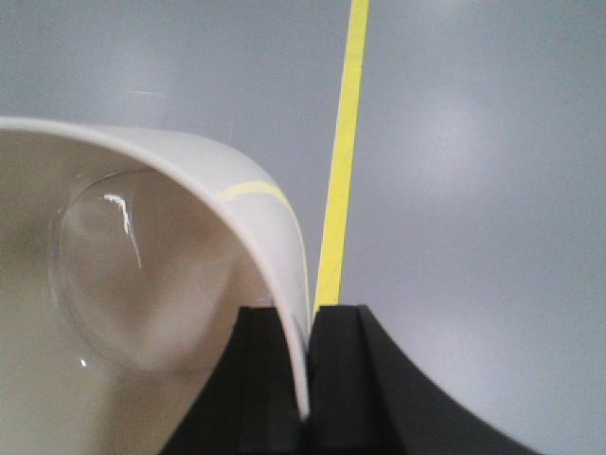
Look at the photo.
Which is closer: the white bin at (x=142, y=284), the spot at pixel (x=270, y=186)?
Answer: the spot at pixel (x=270, y=186)
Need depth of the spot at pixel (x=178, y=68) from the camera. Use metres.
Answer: around 1.474m
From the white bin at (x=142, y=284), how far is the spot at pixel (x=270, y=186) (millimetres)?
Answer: around 78mm
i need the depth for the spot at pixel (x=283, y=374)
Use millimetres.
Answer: around 88mm
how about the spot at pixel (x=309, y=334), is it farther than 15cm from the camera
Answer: no
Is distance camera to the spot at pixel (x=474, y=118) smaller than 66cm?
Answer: no
